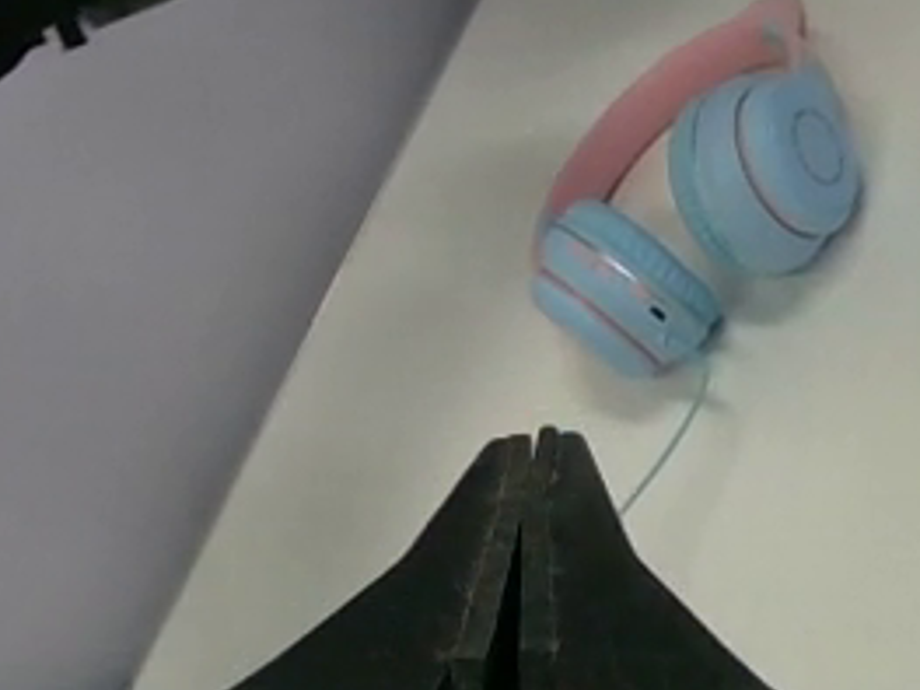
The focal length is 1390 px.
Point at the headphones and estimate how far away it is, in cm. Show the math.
Pixel: (764, 166)
Opposite edges: (547, 314), (830, 85)
Apparent span = √((830 − 547)² + (314 − 85)²) = 364 px
Real span ≈ 15.5 cm
Depth = focal length × real span ÷ apparent span = 1390 × 15.5 ÷ 364 = 59.2 cm
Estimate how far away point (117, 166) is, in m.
0.869
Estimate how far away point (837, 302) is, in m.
0.571
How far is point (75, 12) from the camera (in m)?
0.490
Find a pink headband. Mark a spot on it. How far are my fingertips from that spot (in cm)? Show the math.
Where the fingertips would meet: pixel (538, 459), depth ≈ 14.9 cm
Pink headband: pixel (764, 40), depth ≈ 67.7 cm
Forward = object depth − fingertip depth = 67.7 − 14.9 = 52.8 cm
Right of the fingertips ≈ 9.2 cm
Down from the fingertips ≈ -13.6 cm
Distance = √(forward² + right² + down²) = √(52.8² + 9.2² + (-13.6)²) = 55.3 cm
